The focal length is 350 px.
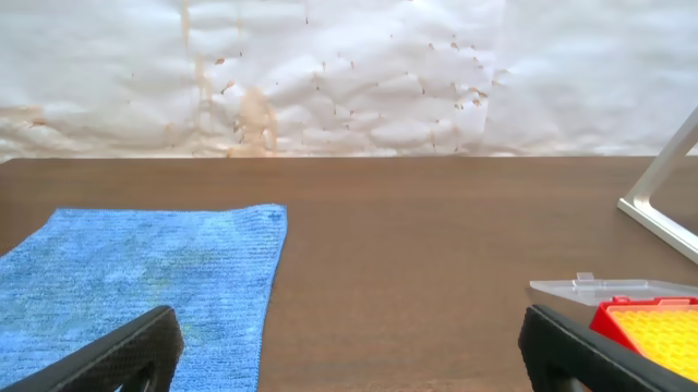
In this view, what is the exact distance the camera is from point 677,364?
245mm

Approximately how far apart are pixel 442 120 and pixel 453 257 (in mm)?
290

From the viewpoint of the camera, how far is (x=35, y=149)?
59.1 centimetres

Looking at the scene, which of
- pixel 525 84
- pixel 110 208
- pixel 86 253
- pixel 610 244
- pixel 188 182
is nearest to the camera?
pixel 86 253

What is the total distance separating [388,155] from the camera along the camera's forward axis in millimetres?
622

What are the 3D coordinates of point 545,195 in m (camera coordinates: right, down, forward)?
(0.294, -0.003, 0.506)

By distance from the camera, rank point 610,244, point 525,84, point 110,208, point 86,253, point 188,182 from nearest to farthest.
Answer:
1. point 86,253
2. point 610,244
3. point 110,208
4. point 188,182
5. point 525,84

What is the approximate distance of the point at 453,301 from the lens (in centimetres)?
33.3

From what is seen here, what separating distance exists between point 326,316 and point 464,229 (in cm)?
21.3

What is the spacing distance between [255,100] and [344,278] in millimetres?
349

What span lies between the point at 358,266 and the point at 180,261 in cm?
18.8

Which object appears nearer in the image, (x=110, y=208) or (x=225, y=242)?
(x=225, y=242)

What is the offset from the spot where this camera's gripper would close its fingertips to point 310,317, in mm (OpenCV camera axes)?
(-28, 72, 219)

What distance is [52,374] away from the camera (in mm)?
65

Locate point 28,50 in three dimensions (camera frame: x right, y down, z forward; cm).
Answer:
(-46.4, -21.8, 52.1)

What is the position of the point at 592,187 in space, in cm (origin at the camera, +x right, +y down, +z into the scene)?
(37.8, -1.4, 52.7)

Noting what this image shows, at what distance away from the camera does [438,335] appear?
0.300m

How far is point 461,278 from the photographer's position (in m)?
0.359

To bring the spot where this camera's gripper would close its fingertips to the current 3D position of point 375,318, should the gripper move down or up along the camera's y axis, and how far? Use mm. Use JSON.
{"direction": "down", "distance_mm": 73}

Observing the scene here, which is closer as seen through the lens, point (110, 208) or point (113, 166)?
point (110, 208)

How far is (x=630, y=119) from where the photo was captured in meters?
0.610

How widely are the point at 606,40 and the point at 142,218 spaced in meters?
0.730

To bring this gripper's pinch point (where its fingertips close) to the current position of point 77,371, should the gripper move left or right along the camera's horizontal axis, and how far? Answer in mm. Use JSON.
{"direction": "left", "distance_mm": 50}

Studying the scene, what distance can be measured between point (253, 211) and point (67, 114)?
382 millimetres

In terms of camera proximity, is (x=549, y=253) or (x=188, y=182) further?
(x=188, y=182)

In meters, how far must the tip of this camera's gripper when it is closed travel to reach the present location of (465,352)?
0.233

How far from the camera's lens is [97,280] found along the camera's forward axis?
345 millimetres
